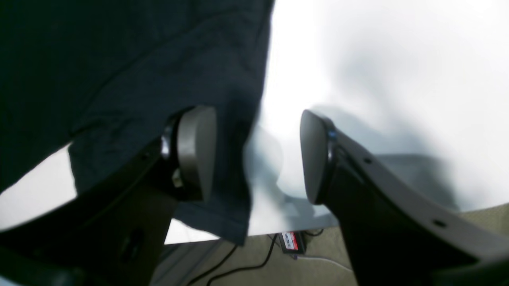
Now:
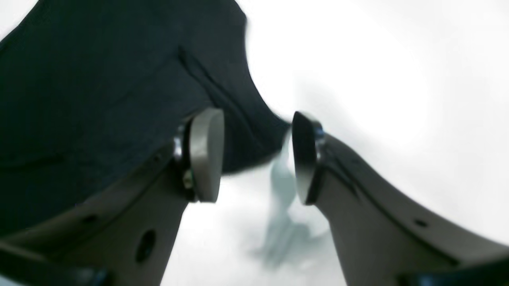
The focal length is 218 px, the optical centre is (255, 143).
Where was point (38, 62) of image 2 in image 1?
out of view
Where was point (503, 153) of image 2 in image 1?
out of view
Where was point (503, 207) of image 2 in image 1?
out of view
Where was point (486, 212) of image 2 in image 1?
out of view
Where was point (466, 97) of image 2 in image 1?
out of view
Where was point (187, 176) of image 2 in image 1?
on the gripper
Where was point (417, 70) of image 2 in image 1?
out of view
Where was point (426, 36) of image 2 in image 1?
out of view
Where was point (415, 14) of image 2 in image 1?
out of view
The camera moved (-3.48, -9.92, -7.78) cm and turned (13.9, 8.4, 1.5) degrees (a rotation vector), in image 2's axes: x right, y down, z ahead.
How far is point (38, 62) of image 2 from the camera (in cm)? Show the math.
In image 1: out of view, so can't triangulate
Depth: about 30.7 cm
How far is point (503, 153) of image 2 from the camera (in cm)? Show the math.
In image 1: out of view, so can't triangulate
Depth: about 19.1 cm
